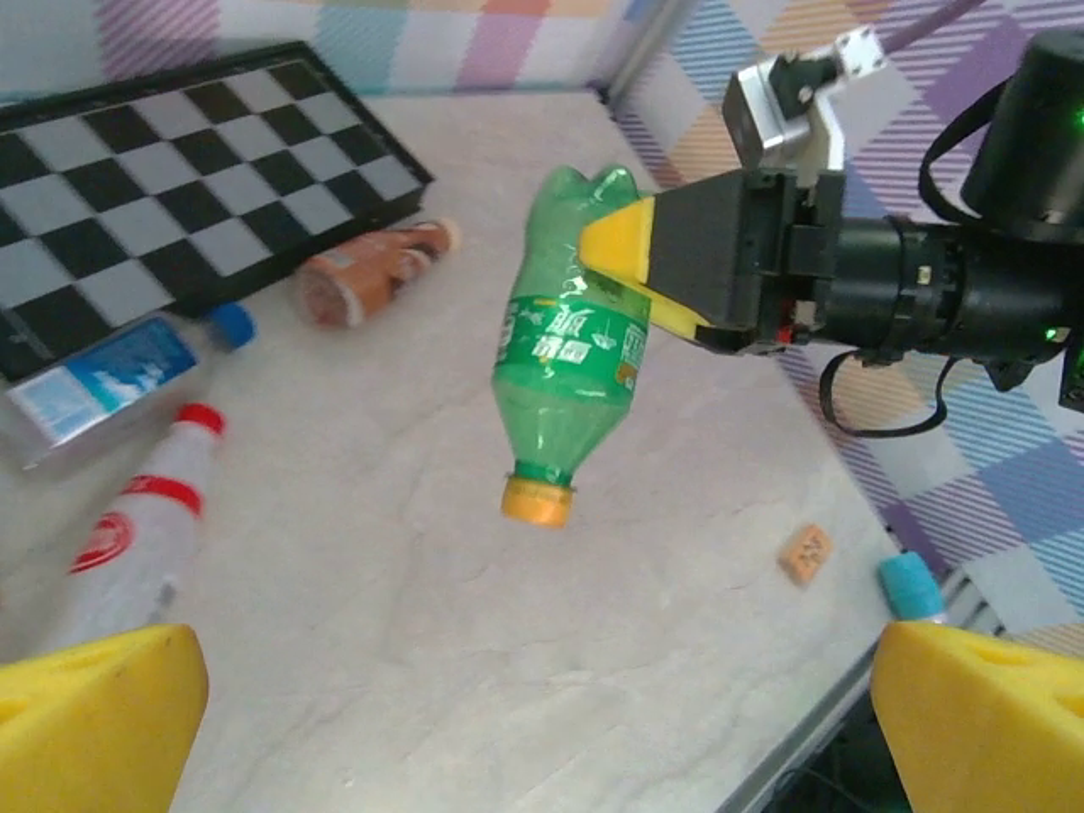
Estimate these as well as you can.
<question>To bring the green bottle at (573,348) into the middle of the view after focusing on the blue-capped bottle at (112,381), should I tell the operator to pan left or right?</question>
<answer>right</answer>
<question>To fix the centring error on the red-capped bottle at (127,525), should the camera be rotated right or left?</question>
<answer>left</answer>
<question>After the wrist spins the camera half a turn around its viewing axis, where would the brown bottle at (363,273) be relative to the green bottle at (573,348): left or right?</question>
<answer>right</answer>
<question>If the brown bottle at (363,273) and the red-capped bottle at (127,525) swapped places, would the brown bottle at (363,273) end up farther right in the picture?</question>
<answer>no</answer>
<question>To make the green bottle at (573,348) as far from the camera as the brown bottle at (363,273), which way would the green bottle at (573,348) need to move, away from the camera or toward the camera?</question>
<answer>away from the camera</answer>
